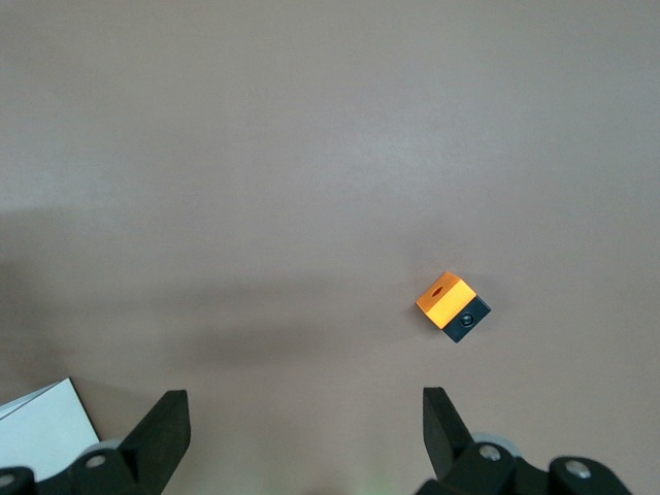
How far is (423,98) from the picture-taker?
24.00 inches

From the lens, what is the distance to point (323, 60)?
0.604 meters

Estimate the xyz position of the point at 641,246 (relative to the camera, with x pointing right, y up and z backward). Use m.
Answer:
(0.495, 0.003, -0.632)

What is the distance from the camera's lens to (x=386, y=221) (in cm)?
63.0

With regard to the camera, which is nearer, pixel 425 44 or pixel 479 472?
pixel 479 472

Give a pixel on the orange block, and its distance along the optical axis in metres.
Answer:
(451, 306), 0.568 metres

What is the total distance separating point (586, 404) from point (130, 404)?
76.5 cm

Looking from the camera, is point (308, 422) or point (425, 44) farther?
point (308, 422)

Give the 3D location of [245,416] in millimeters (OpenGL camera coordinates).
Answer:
(-145, -281, -668)

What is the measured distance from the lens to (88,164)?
62.4 centimetres

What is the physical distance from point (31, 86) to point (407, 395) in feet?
2.533

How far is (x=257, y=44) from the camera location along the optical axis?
60.2 centimetres

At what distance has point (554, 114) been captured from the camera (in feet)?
2.005

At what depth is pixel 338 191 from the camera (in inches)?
24.64

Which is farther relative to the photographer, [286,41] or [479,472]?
[286,41]

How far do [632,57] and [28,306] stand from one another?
103.0cm

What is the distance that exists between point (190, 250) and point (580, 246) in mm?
623

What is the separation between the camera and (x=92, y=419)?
66.8cm
